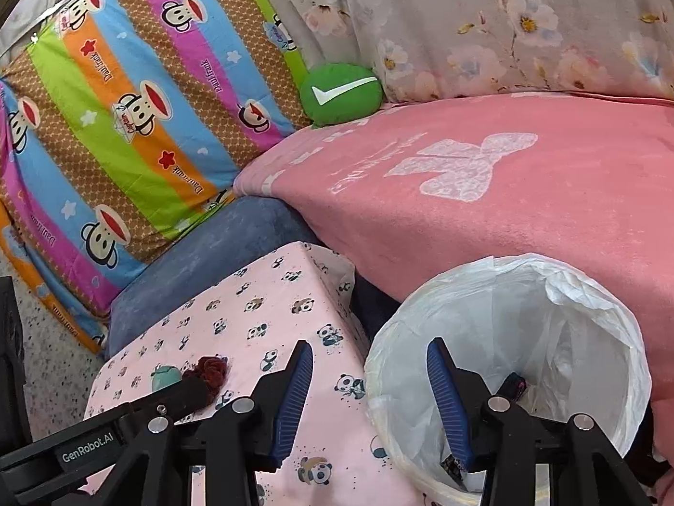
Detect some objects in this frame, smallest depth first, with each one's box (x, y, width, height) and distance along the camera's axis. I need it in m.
blue cushion: [107, 197, 213, 159], 0.800 m
green round pillow: [300, 64, 83, 62], 1.083 m

